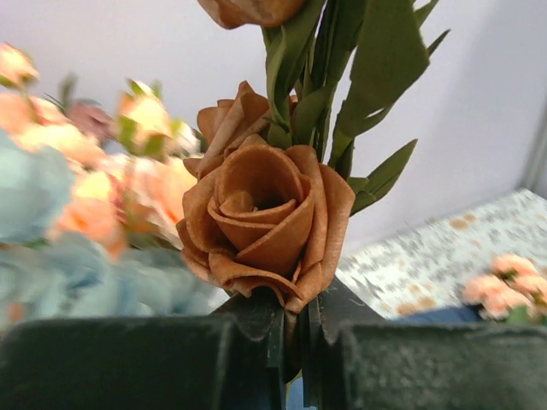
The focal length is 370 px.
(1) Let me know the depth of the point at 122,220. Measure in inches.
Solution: About 8.2 in.
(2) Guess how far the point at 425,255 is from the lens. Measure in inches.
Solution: About 29.2 in.
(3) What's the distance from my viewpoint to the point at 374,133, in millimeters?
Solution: About 657 mm.
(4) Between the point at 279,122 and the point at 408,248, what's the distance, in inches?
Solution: About 28.8 in.
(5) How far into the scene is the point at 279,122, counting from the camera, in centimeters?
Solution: About 10.0 cm.
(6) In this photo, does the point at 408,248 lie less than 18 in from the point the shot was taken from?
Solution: No.
